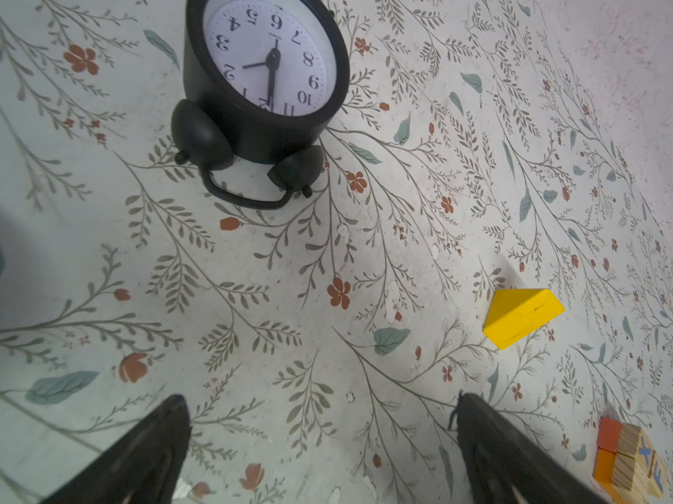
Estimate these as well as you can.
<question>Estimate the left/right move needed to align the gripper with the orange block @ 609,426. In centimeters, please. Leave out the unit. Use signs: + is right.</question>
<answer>+29.9</answer>
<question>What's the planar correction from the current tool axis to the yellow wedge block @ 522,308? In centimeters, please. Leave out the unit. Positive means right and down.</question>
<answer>+16.1, +5.5</answer>
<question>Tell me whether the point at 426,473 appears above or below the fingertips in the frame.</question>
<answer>Below</answer>
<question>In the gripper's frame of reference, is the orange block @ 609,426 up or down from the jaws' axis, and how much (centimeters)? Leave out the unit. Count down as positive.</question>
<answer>+20.0</answer>
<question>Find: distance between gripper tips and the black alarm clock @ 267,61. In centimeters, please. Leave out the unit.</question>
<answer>16.1</answer>
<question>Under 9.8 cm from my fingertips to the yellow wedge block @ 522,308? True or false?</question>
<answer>False</answer>
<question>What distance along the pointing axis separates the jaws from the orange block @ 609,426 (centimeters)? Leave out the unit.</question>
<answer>12.3</answer>
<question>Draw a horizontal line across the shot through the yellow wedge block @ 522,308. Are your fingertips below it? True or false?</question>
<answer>True</answer>
